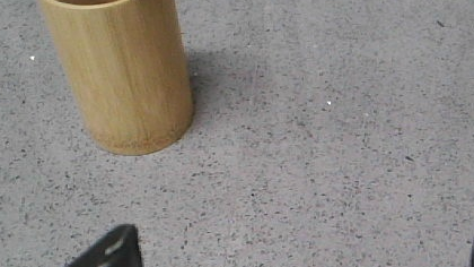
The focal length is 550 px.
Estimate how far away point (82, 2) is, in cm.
37.6
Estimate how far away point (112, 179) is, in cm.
38.5
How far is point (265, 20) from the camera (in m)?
0.522
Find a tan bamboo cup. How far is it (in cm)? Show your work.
Location: (117, 49)
Opposite edges: (62, 66), (177, 23)
Apparent span = √((177 - 62)² + (66 - 23)²) = 123 px
Actual span ≈ 7.5 cm
Distance from the camera = focal length × actual span / apparent span = 550 × 7.5 / 123 = 33.5 cm
